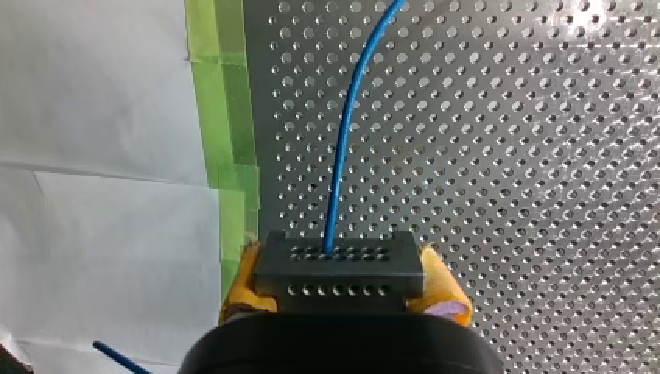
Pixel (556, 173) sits 17 inches from the camera.
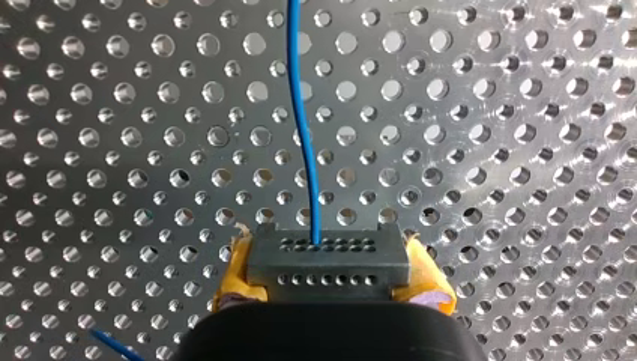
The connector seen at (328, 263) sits 5 inches from the camera.
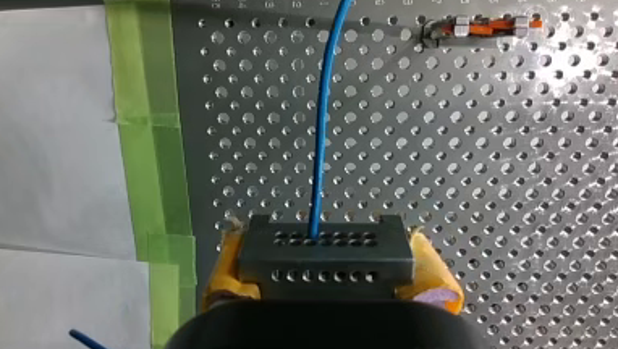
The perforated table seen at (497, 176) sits 15 inches from the camera.
